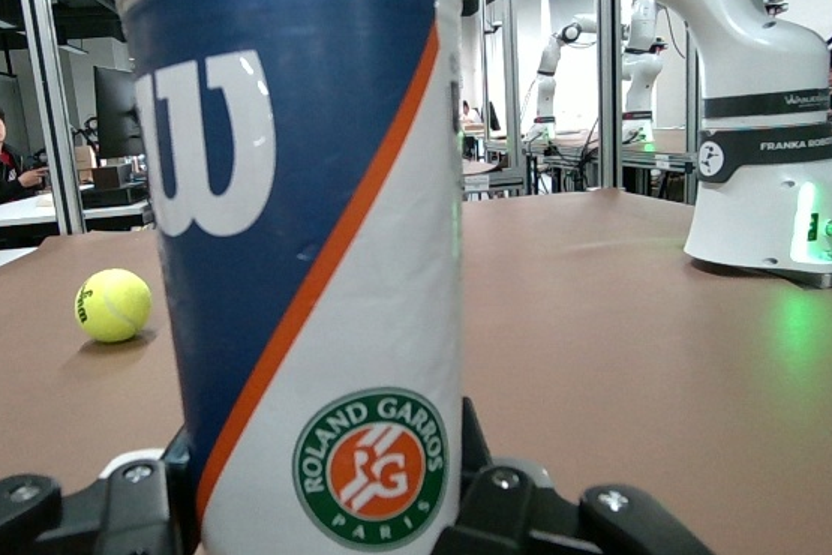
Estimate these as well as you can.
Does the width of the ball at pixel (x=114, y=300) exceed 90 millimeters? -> No
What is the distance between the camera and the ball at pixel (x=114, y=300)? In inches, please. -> Roughly 20.8 inches from the viewpoint.
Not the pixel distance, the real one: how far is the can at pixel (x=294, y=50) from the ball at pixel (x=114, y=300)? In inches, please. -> Around 19.6 inches.
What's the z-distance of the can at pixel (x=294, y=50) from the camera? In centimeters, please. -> Depth: 9.5 centimeters.
